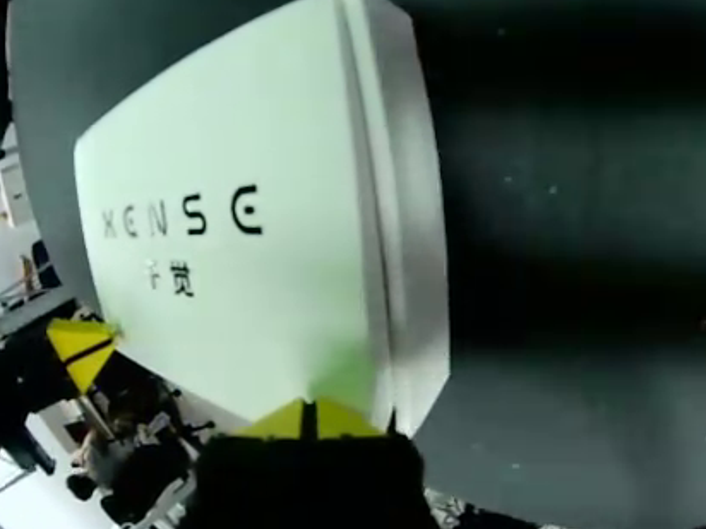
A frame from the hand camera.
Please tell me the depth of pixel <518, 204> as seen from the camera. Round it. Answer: around 11 cm
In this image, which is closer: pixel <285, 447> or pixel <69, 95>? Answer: pixel <285, 447>
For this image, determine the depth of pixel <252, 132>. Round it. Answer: around 9 cm
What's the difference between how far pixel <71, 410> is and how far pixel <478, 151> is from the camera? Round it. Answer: around 217 cm
